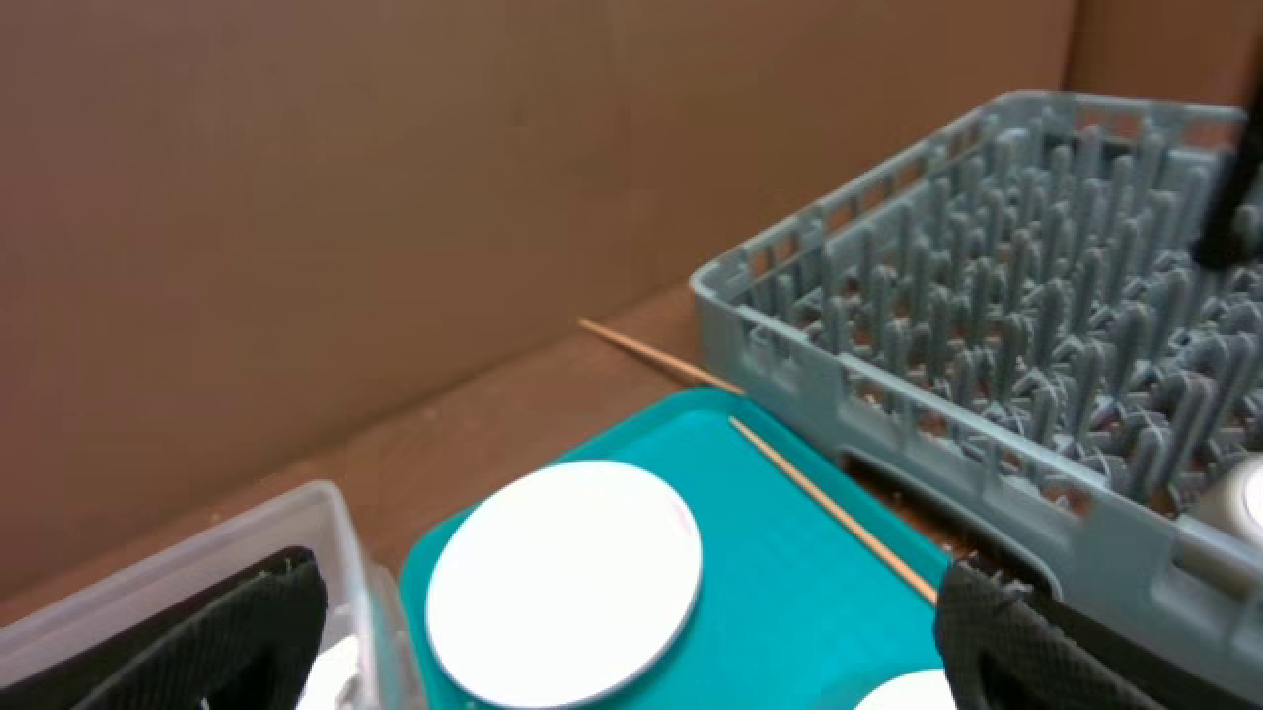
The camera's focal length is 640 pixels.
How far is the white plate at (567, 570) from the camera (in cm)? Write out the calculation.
Physical span ≈ 18.4 cm
Opposite edges: (431, 584), (697, 584)
Span in the image = 697 − 431 = 266 px
Distance from the camera = focal length × physical span / span in the image = 640 × 18.4 / 266 = 44.3 cm
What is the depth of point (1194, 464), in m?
0.413
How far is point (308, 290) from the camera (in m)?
0.551
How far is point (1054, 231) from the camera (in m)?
0.593
